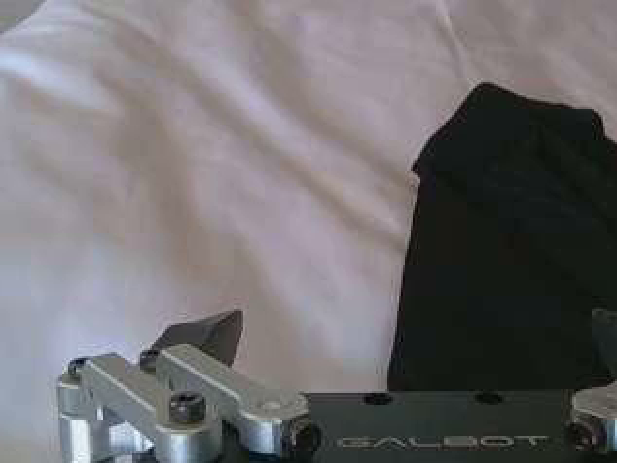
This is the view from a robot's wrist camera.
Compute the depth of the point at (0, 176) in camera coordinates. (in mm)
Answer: 312mm.
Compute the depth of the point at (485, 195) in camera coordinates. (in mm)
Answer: 387mm.
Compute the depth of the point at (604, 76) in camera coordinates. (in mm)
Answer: 685mm.
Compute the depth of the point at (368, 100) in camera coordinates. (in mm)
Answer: 480mm.
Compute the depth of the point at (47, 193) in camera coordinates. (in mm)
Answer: 310mm.
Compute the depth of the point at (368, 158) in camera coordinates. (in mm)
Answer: 411mm.
